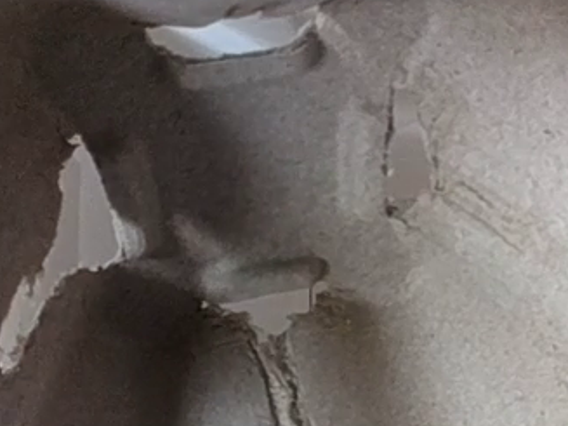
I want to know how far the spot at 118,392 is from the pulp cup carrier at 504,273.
59 millimeters
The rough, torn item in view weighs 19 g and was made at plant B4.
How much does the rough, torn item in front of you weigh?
It weighs 19 g.
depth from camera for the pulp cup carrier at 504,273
77 millimeters
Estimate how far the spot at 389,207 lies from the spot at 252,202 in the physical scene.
20 millimeters
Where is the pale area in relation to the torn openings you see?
Behind the openings
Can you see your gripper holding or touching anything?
No, I can't see my gripper holding or touching anything in this view.
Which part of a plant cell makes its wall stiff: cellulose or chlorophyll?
Cellulose
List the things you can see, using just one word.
Pulp
